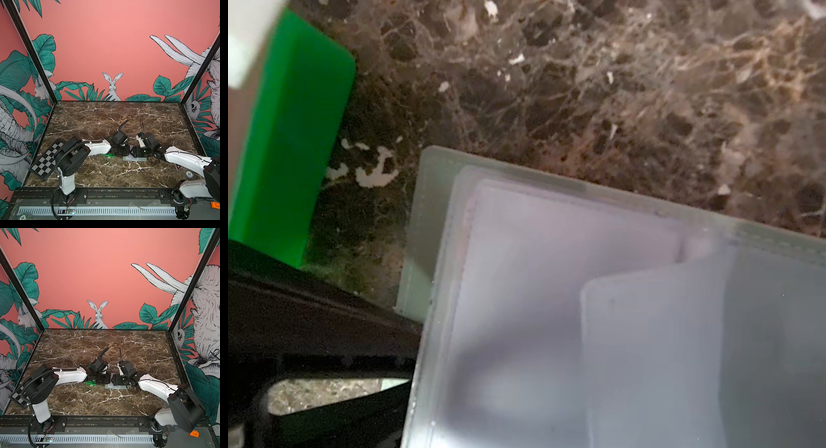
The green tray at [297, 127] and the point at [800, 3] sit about 15.9 centimetres from each other.
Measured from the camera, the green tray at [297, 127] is 15.7 centimetres away.
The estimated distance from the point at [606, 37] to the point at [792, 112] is 5.5 centimetres.
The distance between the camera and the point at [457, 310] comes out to 11.0 centimetres.
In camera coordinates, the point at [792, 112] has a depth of 11.6 centimetres.
